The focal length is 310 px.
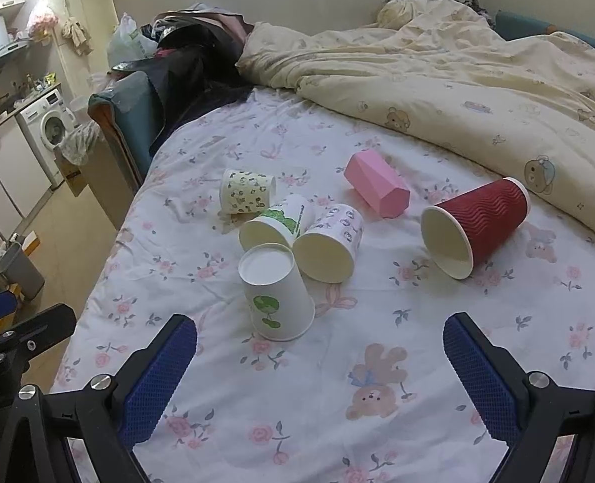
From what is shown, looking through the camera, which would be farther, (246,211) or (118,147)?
(118,147)

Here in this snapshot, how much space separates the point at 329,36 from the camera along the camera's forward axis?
1138 mm

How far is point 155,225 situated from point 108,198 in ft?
2.069

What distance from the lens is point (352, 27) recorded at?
4.177 ft

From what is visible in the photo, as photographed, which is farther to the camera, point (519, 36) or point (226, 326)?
point (519, 36)

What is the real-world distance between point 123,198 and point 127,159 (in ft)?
1.249

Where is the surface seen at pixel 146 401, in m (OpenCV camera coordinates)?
(-0.046, 0.048, 0.075)

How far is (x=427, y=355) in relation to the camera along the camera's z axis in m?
0.253

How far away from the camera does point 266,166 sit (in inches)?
21.55

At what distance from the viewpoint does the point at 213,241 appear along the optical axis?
42.6cm

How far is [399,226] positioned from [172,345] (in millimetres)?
344

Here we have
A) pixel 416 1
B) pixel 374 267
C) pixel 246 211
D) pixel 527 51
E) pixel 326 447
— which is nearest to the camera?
pixel 326 447

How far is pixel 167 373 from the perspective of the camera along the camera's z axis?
0.297 feet

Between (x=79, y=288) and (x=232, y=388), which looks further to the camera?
(x=79, y=288)

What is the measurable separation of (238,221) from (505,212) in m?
0.355

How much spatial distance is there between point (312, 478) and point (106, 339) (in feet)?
0.925

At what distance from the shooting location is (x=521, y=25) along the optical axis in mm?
817

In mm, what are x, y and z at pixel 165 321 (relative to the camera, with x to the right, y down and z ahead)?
(-159, 96, 336)

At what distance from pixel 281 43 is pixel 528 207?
3.555ft

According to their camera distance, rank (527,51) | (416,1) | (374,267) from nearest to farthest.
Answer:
(374,267) < (527,51) < (416,1)

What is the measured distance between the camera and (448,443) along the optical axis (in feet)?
0.605

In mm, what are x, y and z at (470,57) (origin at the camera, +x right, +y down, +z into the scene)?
(492, -534, 670)

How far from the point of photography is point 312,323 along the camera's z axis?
1.011 feet
